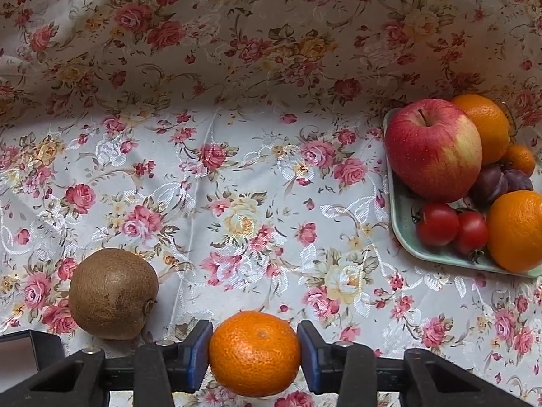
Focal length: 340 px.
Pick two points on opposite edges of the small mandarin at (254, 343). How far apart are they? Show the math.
Physical span: about 3.4 cm
Opposite edges: (254, 310), (254, 397)
Span in pixels = 397 - 310 = 87 px
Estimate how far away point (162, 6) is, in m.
0.183
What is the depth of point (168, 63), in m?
0.232
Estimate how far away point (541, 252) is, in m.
0.192
